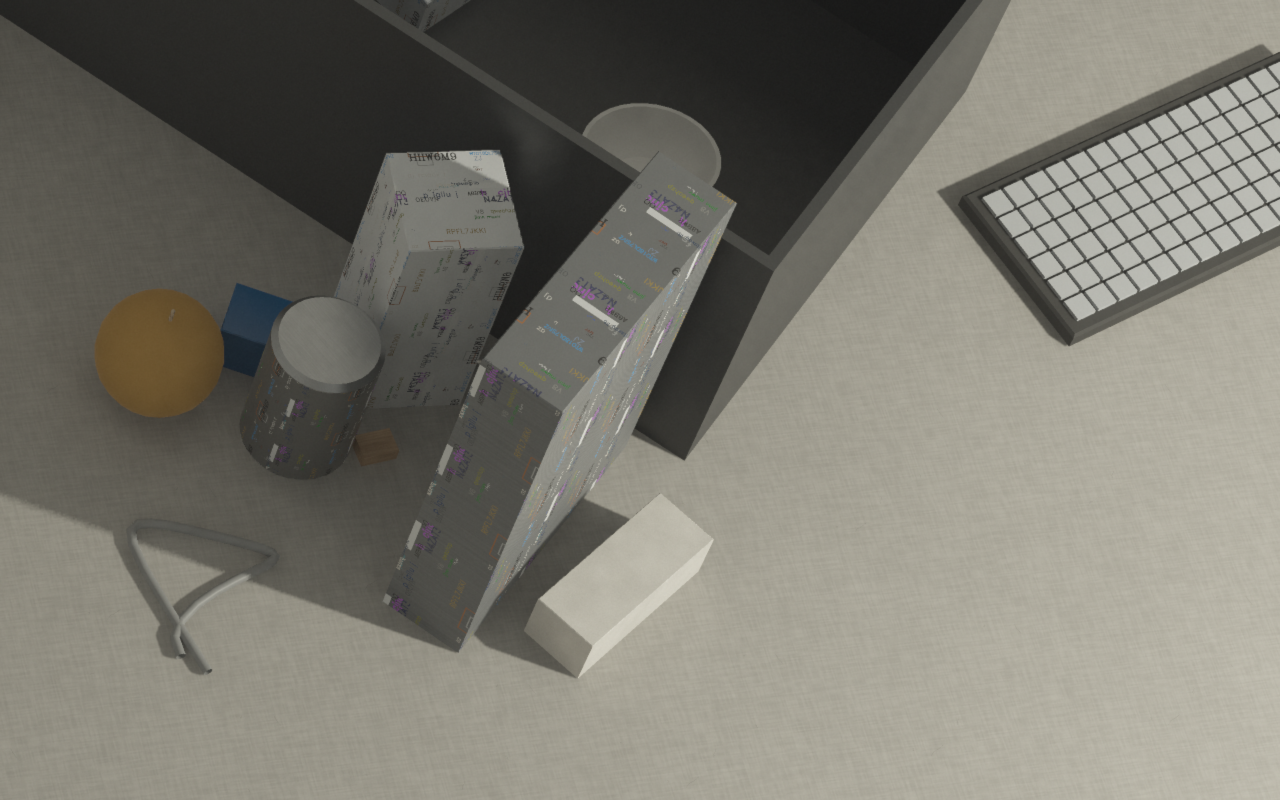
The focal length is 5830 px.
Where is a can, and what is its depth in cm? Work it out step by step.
Location: (312, 387)
Edges: (281, 475), (344, 300)
Span in pixels = sqrt((344 - 281)^2 + (475 - 300)^2) = 186 px
Physical span: about 12.5 cm
Distance from the camera = focal length * physical span / span in pixels = 5830 * 12.5 / 186 = 391.8 cm
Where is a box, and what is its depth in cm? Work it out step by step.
Location: (557, 400)
Edges: (406, 617), (705, 182)
Span in pixels = sqrt((705 - 406)^2 + (617 - 182)^2) = 528 px
Physical span: about 34.6 cm
Distance from the camera = focal length * physical span / span in pixels = 5830 * 34.6 / 528 = 382.0 cm
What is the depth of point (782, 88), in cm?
402.1
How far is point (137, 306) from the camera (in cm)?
370.0
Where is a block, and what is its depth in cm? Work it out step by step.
Location: (618, 585)
Edges: (545, 649), (691, 520)
Span in pixels = sqrt((691 - 545)^2 + (649 - 520)^2) = 195 px
Physical span: about 13.0 cm
Distance from the camera = focal length * physical span / span in pixels = 5830 * 13.0 / 195 = 388.7 cm
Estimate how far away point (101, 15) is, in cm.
383.4
